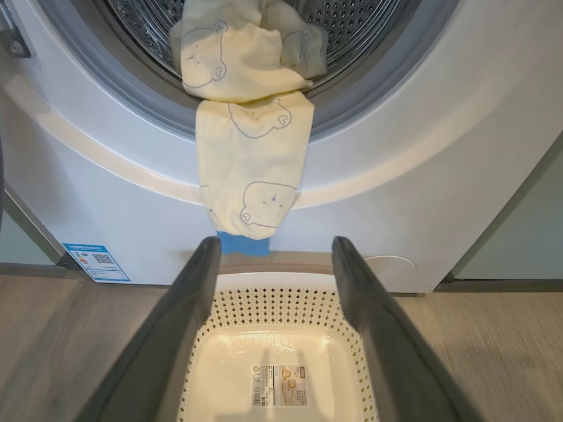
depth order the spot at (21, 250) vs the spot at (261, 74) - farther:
The spot at (21, 250).
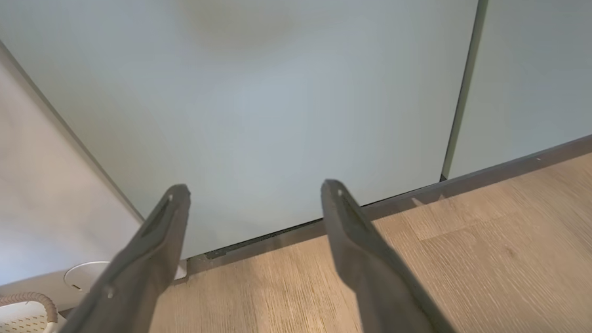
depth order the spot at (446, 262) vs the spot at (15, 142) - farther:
The spot at (446, 262).
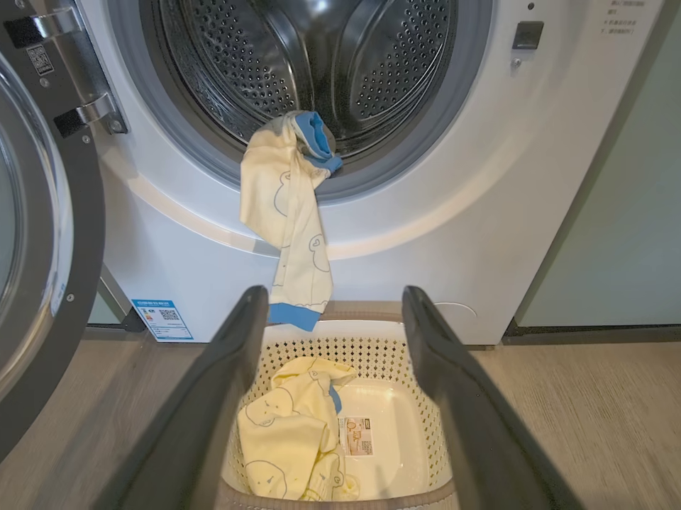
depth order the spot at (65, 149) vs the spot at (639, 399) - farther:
The spot at (639, 399).
